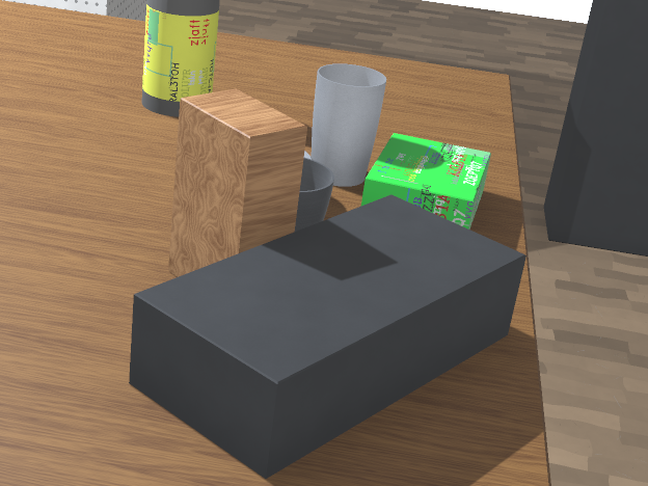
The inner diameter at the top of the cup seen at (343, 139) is 5.4cm.
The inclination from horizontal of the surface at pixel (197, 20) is 90 degrees.
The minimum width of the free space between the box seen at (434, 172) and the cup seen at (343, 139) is 1.0cm.
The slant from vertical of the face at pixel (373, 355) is 0 degrees.
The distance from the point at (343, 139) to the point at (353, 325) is 31.9cm.
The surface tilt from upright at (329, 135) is 3 degrees.
